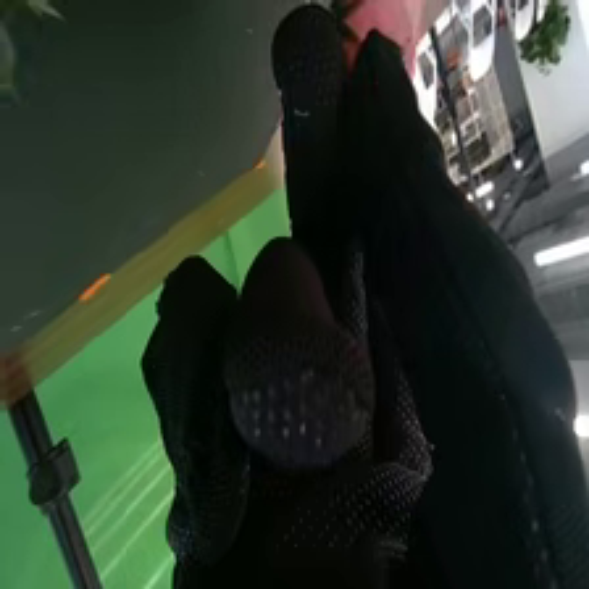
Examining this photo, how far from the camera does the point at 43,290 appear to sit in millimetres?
187

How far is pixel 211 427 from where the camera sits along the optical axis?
71mm

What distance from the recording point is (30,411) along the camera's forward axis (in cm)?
32.1

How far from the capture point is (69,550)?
12.68 inches

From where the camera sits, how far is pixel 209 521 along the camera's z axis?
0.229ft

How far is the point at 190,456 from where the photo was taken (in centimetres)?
7.0

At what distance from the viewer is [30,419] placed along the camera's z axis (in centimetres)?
31.9
